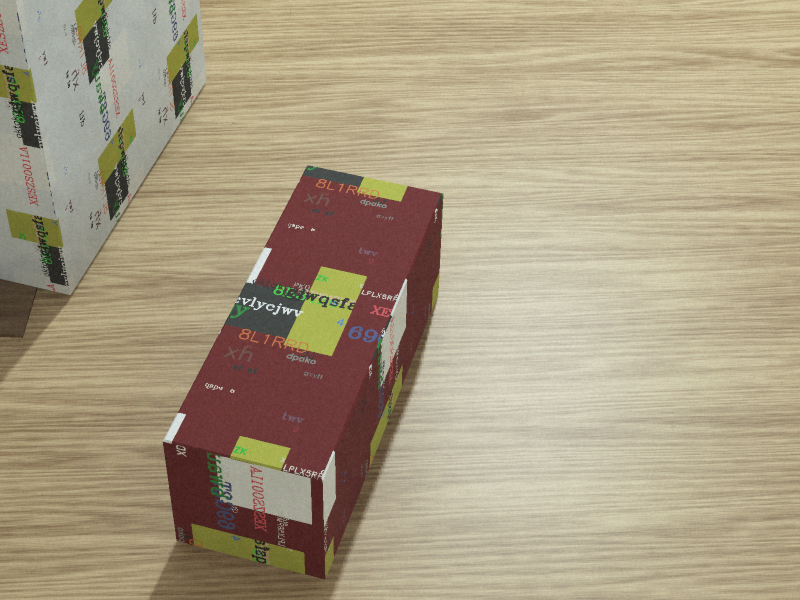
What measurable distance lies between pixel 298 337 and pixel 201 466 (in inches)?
3.08

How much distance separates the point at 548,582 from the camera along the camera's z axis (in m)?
0.714

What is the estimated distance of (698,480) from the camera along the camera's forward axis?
75.7 cm

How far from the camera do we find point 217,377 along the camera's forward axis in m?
0.700

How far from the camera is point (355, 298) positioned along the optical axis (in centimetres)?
73.6

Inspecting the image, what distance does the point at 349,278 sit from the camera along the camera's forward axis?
746 millimetres

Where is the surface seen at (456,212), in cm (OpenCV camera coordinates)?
(3.2, -5.0, 89.0)

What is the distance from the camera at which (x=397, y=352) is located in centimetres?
76.3

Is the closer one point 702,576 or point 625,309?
point 702,576

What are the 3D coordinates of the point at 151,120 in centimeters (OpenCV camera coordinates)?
(-14.2, -10.2, 89.3)

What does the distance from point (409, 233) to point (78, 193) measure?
180mm

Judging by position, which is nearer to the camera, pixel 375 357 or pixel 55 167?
pixel 375 357

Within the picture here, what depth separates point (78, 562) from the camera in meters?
0.717

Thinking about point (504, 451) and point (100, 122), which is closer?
point (504, 451)

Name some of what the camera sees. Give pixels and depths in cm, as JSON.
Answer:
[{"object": "box", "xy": [306, 373], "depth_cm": 70.2}]

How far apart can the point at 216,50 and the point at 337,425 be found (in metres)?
0.389

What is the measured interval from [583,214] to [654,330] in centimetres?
9.6

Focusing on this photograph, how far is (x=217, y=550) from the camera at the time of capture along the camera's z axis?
72.1cm
